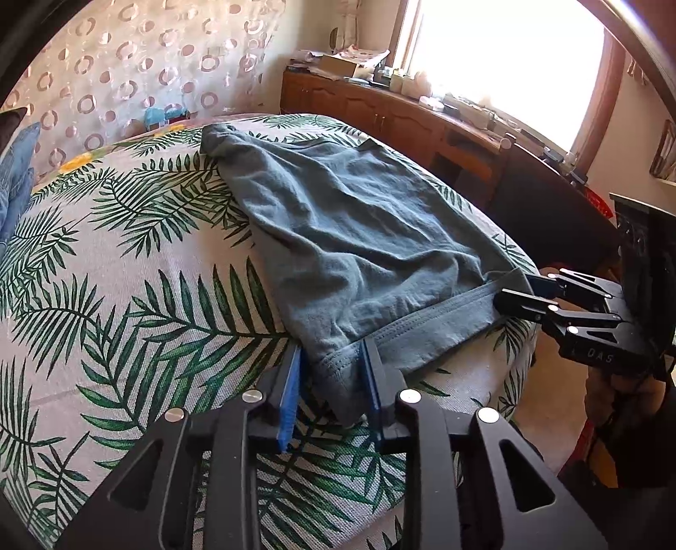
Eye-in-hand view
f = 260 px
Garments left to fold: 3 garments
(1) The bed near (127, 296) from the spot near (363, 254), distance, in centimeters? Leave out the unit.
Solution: 15.3
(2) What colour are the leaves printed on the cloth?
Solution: Dark green
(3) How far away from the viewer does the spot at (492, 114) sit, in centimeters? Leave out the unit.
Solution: 102.2
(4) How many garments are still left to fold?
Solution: There are 3 garments left to fold.
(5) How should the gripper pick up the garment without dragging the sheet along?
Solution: Pinch only the garment, then lift gently
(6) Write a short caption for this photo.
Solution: Gripper reaching for clothing in a sunlit room
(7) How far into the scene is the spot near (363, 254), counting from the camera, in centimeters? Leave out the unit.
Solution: 16.1
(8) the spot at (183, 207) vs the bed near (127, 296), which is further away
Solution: spot at (183, 207)
